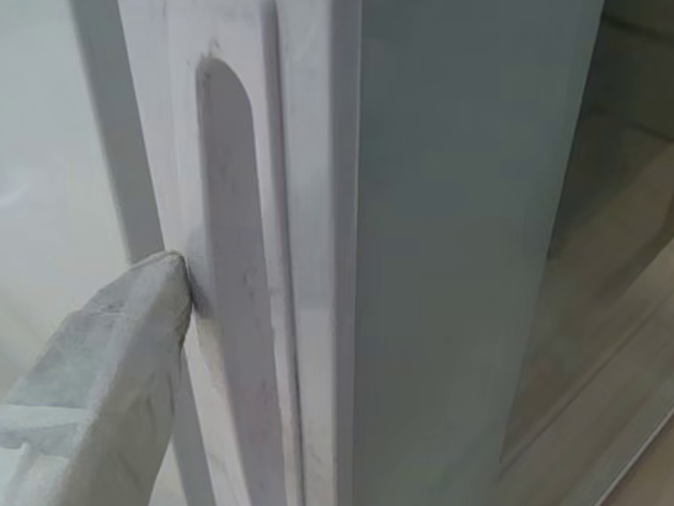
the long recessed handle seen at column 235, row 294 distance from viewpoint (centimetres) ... 15.1
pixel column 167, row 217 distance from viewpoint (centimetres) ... 15.9
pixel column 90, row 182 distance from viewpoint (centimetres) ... 16.7
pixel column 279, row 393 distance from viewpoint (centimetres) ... 16.2
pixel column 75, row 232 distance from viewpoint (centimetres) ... 18.7
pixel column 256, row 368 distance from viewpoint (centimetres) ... 16.1
